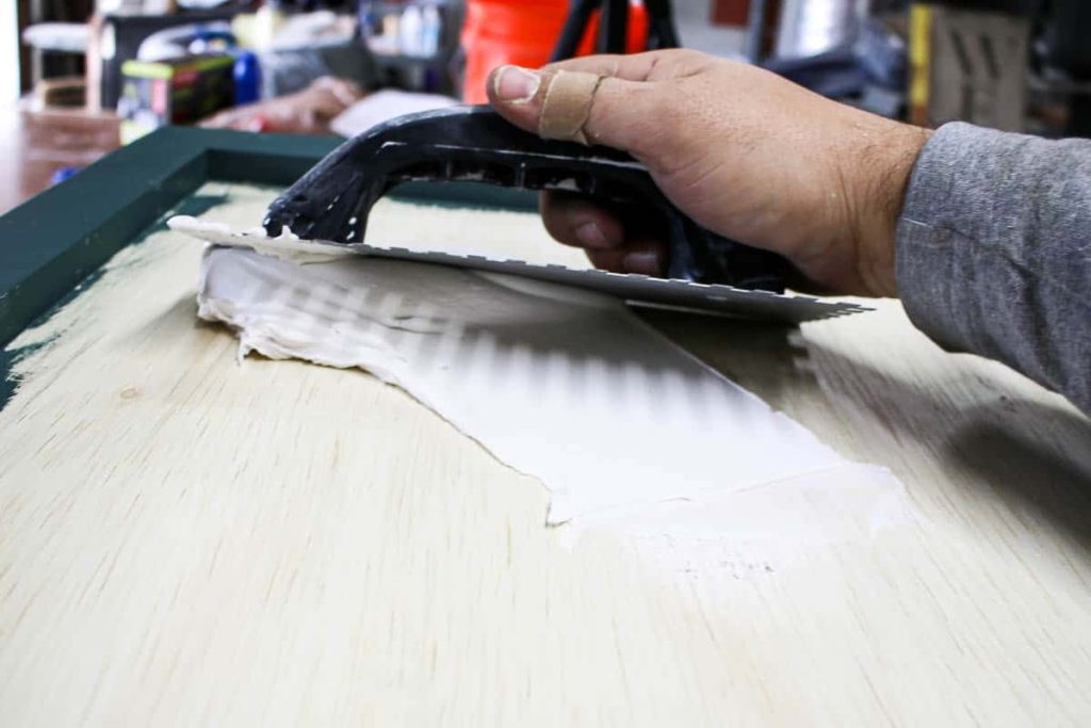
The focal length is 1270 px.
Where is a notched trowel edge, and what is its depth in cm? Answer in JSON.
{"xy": [534, 271], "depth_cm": 49.3}
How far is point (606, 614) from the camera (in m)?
0.364
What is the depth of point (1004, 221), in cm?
44.7
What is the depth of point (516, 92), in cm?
49.2
